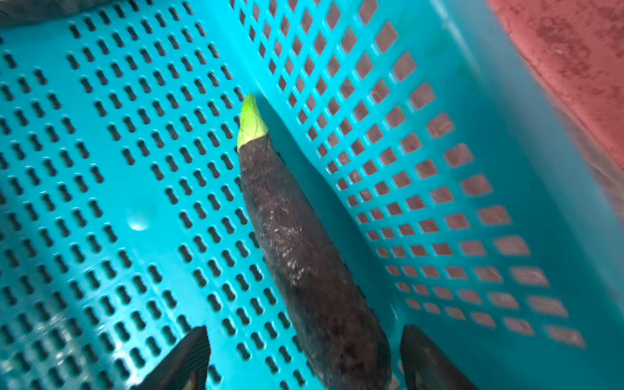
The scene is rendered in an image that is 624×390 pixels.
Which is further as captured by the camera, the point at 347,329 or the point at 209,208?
the point at 209,208

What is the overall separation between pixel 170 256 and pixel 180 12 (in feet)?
0.451

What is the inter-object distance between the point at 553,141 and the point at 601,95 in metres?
0.220

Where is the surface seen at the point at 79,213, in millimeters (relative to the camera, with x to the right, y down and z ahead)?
(-129, 10, 139)

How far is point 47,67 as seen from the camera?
140 millimetres

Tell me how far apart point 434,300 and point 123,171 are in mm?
177

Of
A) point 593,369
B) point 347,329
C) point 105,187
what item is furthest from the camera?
point 105,187

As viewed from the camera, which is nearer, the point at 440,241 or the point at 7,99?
the point at 440,241

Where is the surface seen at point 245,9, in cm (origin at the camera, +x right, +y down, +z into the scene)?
(-3.6, -9.3, 13.9)

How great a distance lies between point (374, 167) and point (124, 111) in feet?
0.466

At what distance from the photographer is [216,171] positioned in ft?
0.503

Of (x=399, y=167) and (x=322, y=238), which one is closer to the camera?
(x=399, y=167)

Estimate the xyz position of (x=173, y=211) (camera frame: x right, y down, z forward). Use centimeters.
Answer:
(-7.9, 0.9, 14.5)

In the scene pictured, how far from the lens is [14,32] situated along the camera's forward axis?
13.9 cm

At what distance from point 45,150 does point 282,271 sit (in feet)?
0.468

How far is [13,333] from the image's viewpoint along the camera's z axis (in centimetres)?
12.5

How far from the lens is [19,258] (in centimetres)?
12.9

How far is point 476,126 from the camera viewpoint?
74 mm

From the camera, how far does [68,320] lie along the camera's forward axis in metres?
0.130

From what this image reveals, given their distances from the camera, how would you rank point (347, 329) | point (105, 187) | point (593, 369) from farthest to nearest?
point (105, 187), point (347, 329), point (593, 369)

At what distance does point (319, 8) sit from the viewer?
99mm

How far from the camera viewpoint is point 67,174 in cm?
13.7

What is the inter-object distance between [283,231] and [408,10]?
0.090 m
